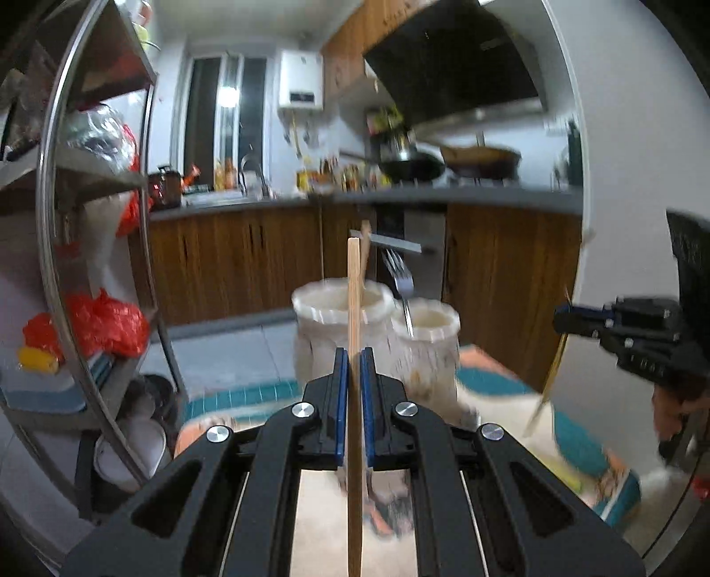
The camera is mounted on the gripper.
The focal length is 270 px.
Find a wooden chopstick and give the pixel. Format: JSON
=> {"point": [354, 288]}
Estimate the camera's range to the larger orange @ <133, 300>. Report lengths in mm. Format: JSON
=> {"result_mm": null}
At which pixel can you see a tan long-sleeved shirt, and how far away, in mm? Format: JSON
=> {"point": null, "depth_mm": null}
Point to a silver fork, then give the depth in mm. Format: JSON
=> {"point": [399, 277], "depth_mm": 306}
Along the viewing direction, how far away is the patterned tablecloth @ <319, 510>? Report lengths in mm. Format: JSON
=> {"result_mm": 173}
